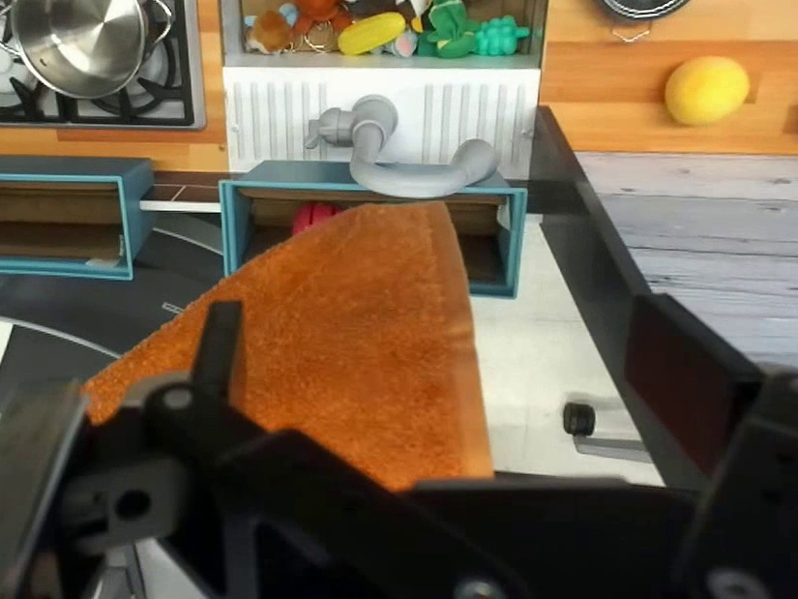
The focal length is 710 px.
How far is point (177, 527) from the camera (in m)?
0.102
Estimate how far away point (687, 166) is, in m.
0.662
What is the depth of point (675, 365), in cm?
13.4
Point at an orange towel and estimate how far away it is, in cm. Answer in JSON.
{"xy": [362, 377], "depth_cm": 30.1}
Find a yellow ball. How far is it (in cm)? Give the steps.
Location: (706, 87)
Edges: (698, 57), (714, 121)
Apparent size = √((714 − 698)² + (121 − 57)²) = 66 px
True size ≈ 5.9 cm
Distance from the camera = focal length × true size ÷ apparent size = 710 × 5.9 ÷ 66 = 63.5 cm
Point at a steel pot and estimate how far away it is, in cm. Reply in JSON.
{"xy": [78, 21], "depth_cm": 67.0}
